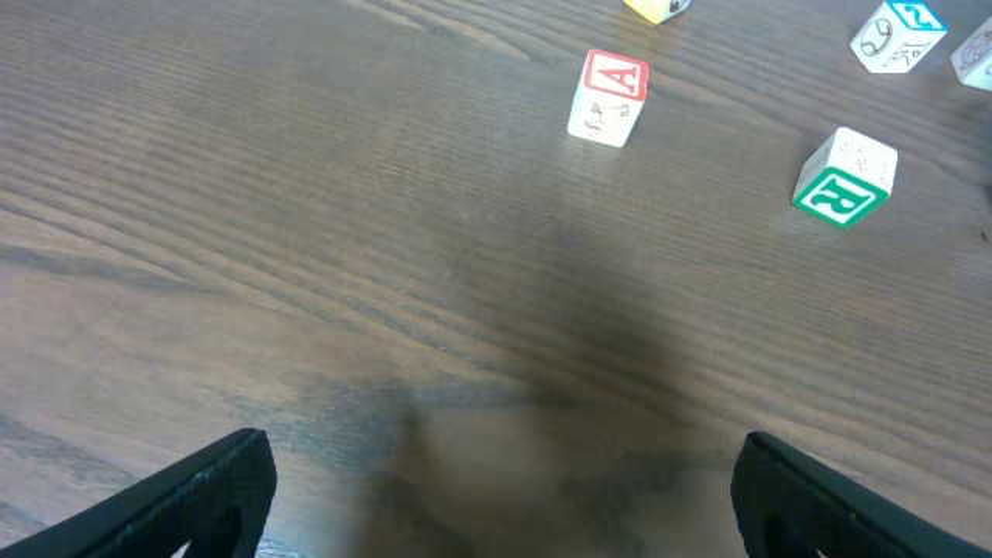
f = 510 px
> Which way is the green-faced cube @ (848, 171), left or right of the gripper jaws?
right
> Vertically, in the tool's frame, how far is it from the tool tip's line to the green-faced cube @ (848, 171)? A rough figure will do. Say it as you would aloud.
up: seventeen millimetres
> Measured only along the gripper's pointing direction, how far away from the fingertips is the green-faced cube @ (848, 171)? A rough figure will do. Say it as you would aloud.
one hundred fifty-five millimetres
